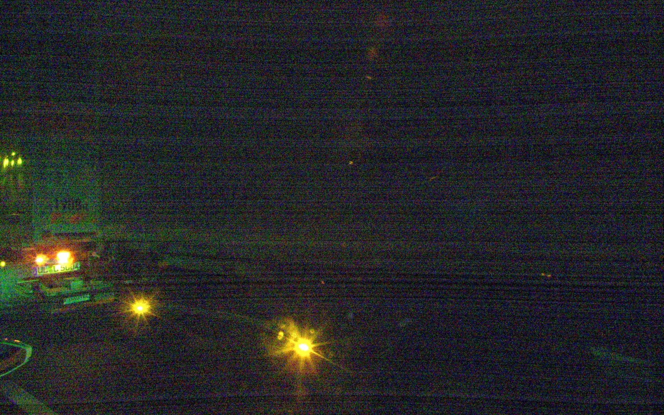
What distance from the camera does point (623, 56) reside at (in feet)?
3.90

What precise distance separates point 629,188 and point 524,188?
12.7 inches

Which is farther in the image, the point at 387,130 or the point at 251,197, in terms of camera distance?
the point at 251,197

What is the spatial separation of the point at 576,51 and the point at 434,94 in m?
0.51

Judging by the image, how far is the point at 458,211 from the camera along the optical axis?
1.48 meters

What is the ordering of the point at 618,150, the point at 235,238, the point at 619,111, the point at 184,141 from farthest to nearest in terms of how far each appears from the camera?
the point at 184,141, the point at 235,238, the point at 618,150, the point at 619,111

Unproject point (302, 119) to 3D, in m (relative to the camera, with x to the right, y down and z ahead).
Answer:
(-0.18, -0.53, 1.98)

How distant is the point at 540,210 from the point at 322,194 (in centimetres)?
103

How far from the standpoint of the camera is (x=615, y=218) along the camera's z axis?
120 centimetres

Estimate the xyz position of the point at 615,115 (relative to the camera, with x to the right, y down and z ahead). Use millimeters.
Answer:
(1012, -339, 1213)

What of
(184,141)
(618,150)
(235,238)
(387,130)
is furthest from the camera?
(184,141)

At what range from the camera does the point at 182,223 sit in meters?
2.57

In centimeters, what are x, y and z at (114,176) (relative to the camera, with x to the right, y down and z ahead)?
(-205, -33, 320)

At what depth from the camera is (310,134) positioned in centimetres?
200

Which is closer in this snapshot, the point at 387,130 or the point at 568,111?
the point at 568,111

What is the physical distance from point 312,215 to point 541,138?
118 centimetres

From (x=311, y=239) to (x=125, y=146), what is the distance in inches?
81.8

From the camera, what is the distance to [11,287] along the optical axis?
4946mm

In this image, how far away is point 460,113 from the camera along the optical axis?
152 centimetres

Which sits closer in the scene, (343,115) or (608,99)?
(608,99)

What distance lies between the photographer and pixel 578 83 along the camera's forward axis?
124cm

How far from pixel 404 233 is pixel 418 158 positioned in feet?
1.17

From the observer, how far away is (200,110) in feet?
8.14
